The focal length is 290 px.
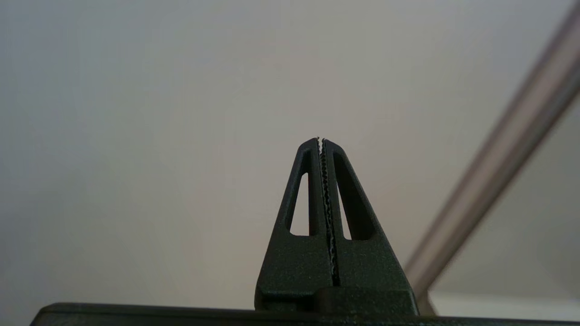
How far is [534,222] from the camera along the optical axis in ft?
1.646

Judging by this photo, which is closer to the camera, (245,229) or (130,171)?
(130,171)

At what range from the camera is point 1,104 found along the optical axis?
1.118ft

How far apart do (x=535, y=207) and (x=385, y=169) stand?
27.6 centimetres

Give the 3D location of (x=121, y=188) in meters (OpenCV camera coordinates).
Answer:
(-0.245, 0.034, 0.418)

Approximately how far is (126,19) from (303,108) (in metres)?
0.221

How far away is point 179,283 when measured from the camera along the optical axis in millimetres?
537

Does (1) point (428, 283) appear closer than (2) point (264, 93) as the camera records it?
No

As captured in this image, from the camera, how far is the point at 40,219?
0.432 metres

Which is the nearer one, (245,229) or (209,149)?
(209,149)

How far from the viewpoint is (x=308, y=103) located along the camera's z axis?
1.235 feet

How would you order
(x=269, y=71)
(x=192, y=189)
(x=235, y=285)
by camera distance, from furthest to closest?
(x=235, y=285) → (x=192, y=189) → (x=269, y=71)

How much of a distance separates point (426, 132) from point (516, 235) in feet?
0.932

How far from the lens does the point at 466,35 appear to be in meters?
0.350

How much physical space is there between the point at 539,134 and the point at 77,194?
679 millimetres

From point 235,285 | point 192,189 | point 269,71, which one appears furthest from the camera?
point 235,285

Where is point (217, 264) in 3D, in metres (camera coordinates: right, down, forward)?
(-0.133, 0.179, 0.520)

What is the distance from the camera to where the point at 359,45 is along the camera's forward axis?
34.4 cm

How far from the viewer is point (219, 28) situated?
12.60 inches

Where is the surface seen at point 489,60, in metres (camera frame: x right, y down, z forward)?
(0.254, -0.134, 0.369)

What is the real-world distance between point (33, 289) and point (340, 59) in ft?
2.096

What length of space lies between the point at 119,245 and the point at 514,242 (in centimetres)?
68.6

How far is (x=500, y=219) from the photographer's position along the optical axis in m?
0.492
